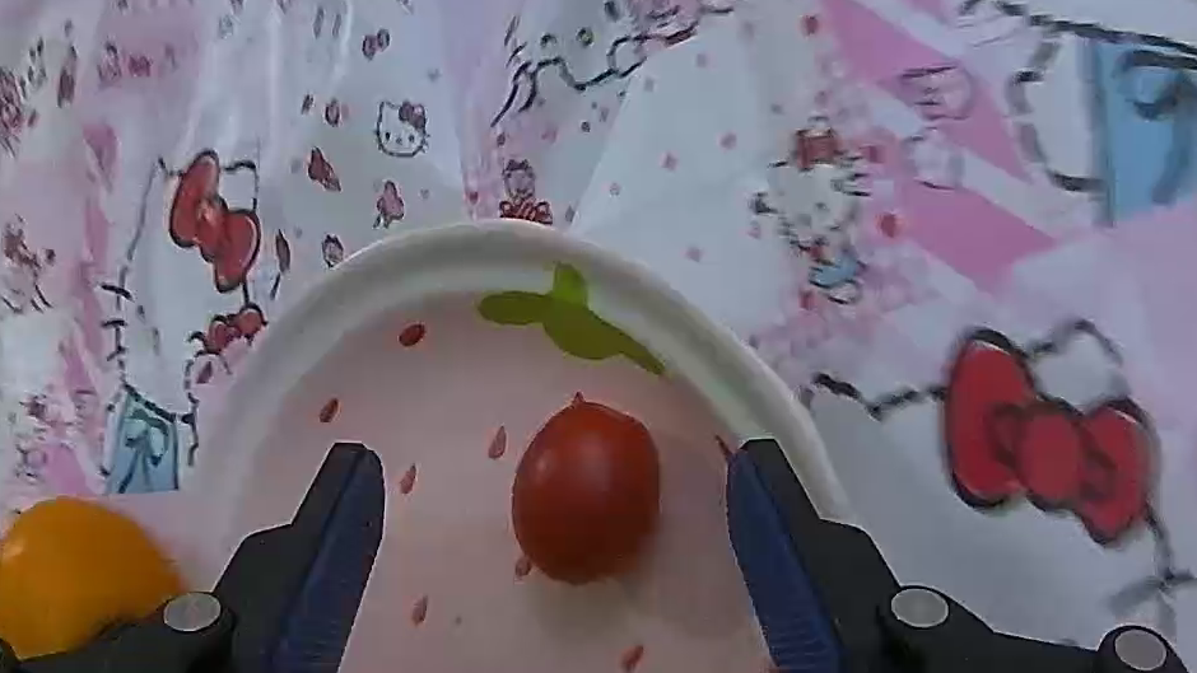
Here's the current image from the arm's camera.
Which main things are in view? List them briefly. Tomato, plate, orange fruit-like object, patterned sheet, gripper jaws
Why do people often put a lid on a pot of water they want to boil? A lid traps heat and steam, so the water boils sooner.
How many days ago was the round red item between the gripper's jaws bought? The photo can't tell me when it was bought.
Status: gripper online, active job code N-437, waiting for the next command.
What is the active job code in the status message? The active job code is N-437.
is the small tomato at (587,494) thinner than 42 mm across Yes.
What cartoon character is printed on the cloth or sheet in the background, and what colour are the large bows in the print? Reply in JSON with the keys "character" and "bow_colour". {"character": "Hello Kitty", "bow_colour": "red"}
